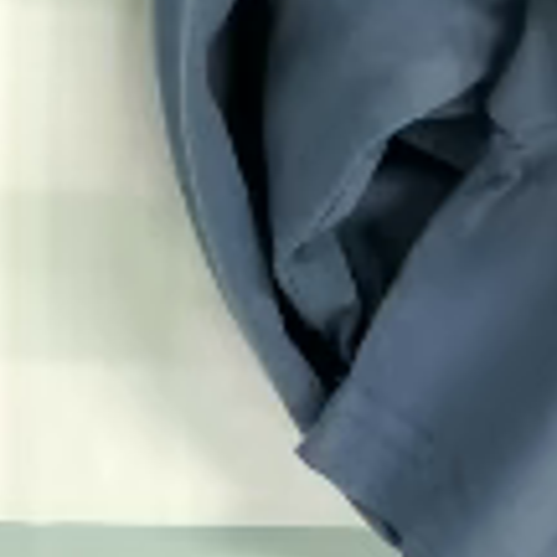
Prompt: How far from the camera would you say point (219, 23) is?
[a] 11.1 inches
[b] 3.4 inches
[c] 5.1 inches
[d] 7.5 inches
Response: [a]

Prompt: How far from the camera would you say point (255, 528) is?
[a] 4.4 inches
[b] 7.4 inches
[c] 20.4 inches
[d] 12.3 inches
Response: [d]

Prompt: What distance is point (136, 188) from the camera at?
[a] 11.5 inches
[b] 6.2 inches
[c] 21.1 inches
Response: [a]

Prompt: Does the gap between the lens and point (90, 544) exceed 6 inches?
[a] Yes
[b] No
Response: [a]

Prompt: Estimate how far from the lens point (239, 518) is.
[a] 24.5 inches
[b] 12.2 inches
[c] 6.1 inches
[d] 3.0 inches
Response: [b]

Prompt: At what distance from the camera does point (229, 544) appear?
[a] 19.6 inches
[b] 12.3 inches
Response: [b]

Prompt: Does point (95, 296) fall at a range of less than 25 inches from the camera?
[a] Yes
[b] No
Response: [a]

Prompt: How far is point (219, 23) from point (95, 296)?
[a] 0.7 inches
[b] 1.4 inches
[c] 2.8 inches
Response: [c]

